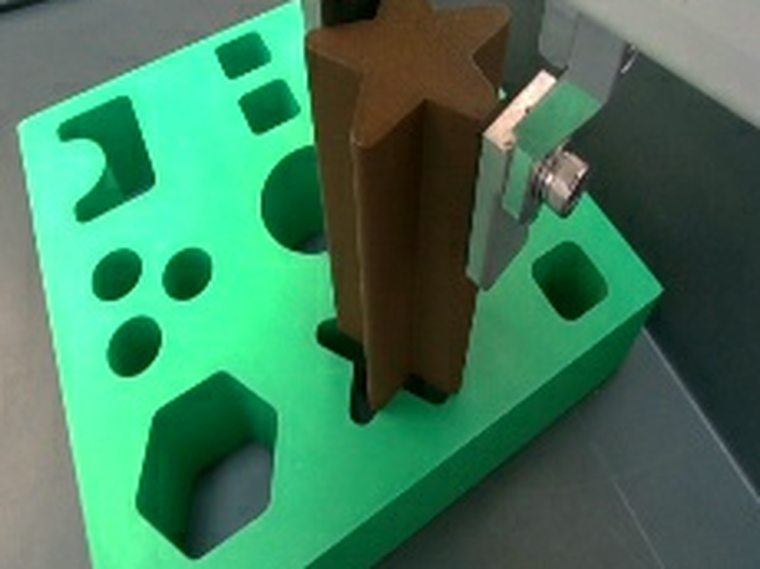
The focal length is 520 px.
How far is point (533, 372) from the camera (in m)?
0.200
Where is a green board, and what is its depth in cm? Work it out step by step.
Pixel: (176, 213)
Opposite edges: (78, 97), (418, 528)
Span in pixels = √((418 − 78)² + (528 − 97)²) = 549 px
True span ≈ 24.1 cm
Distance = focal length × true span ÷ span in pixels = 520 × 24.1 ÷ 549 = 22.8 cm
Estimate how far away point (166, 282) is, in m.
0.224
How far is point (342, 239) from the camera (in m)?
0.158
